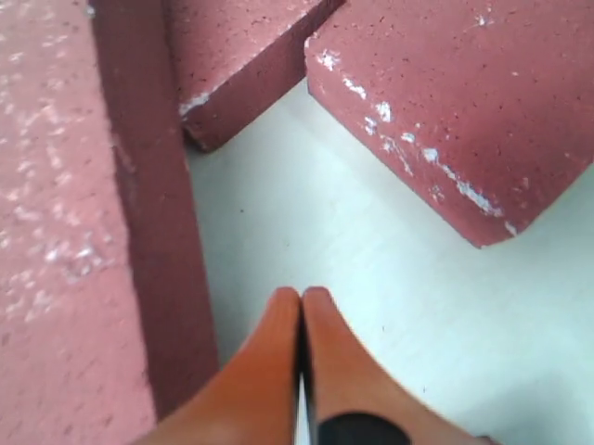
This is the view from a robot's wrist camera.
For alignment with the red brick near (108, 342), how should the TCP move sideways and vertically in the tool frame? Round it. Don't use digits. Left by six centimetres, then down by one centimetre.
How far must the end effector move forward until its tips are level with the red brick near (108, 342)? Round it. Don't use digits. One centimetre.
